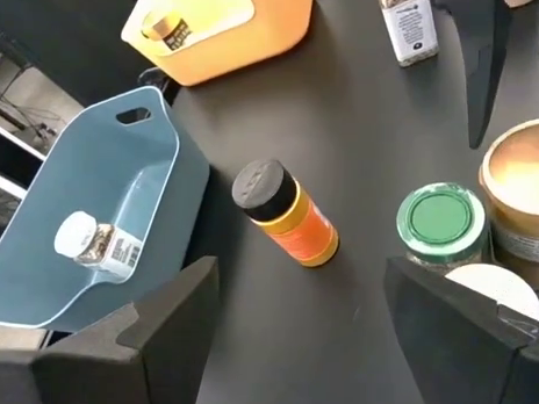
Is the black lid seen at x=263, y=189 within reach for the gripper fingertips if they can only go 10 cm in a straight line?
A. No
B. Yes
A. No
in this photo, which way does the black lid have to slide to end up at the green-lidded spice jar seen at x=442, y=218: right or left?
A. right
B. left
A. right
